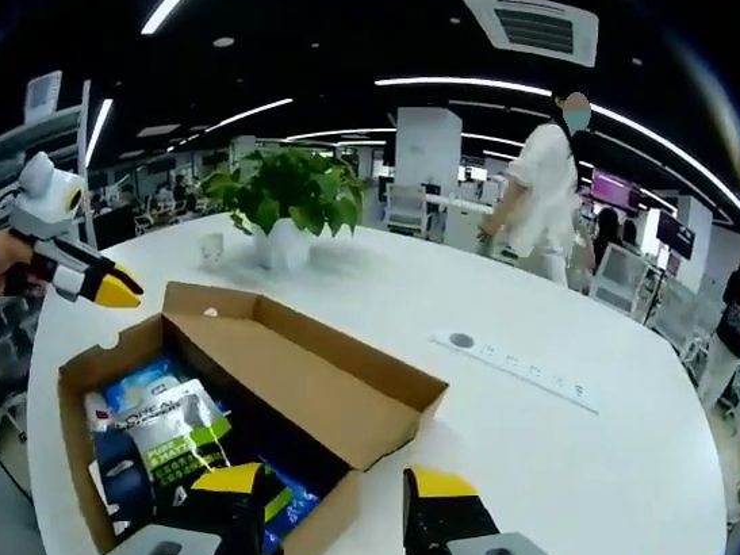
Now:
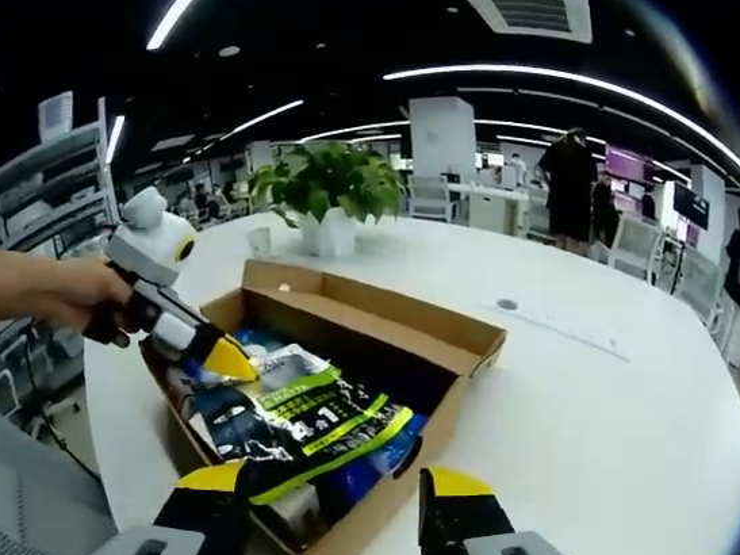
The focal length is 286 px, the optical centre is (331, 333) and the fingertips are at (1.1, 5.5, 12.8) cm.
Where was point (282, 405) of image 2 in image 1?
[166, 465]
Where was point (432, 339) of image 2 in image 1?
[364, 385]
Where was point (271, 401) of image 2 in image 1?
[157, 459]
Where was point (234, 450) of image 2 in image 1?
[121, 511]
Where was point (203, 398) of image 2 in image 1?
[103, 442]
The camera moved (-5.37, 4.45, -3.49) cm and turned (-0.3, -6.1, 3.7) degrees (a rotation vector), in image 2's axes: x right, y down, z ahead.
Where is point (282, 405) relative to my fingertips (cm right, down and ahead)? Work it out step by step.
Same point in image 1: (166, 465)
Lens distortion: too large to triangulate
Depth by eye ~ 20.6 cm
Right of the camera ~ -3.7 cm
Down from the camera ~ 5.3 cm
Offset = (right, down, depth) - fingertips = (-3.7, 5.3, 20.6) - (1.1, 5.5, 12.8) = (-4.8, -0.2, 7.8) cm
Would closing now pinch that exact spot? no
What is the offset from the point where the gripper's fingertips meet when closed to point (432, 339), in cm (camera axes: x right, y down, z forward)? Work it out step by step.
Same point in image 1: (364, 385)
Lens distortion: small
With the camera's turn undone = (364, 385) rotated by (0.3, 6.1, -3.7) degrees = (399, 381)
Parallax in y = 381 - 339 = 42 px
Pixels from centre = 381 - 333 = 48 px
Depth = (focal length * move down - pixels from centre * move ahead) / parallax = (286 * 4.45 - 48 * (-3.49)) / 42 = (1272.7 - (-167.52)) / 42 = 1440.22 / 42 = 34.3 cm
Right of the camera ~ 12.6 cm
Down from the camera ~ 0.6 cm
Offset = (right, down, depth) - fingertips = (12.6, 0.6, 34.3) - (1.1, 5.5, 12.8) = (11.5, -4.9, 21.5) cm
Would closing now pinch that exact spot? no
